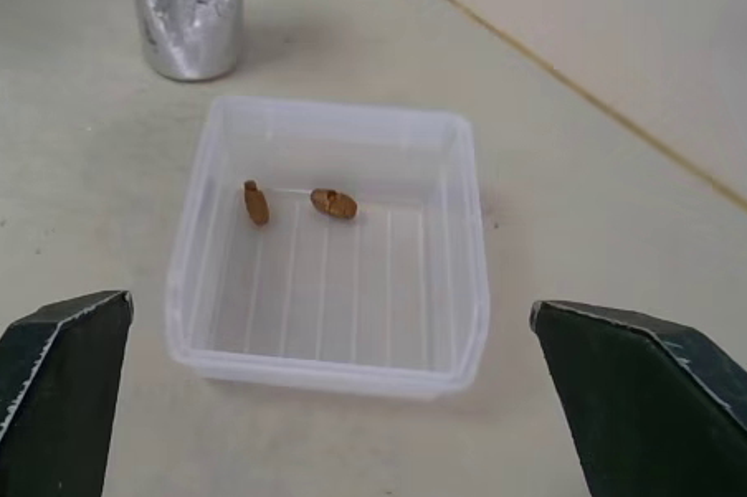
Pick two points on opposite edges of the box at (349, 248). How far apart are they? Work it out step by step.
True size ≈ 10.8 cm
Edges: (175, 234), (485, 259)
Size in pixels = √((485 − 175)² + (259 − 234)²) = 311 px
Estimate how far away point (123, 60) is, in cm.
33.2
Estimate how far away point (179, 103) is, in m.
0.315
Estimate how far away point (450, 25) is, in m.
0.352
